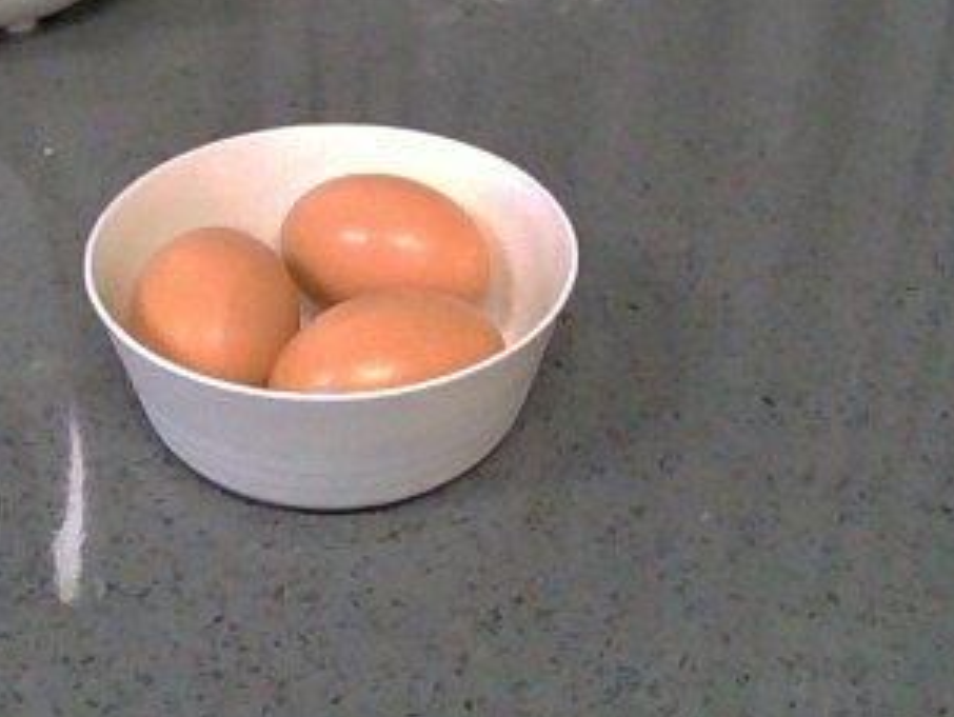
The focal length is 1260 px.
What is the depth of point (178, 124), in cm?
45.3
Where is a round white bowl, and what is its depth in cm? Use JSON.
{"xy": [273, 446], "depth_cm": 27.2}
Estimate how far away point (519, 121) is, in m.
0.46
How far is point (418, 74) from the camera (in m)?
0.49
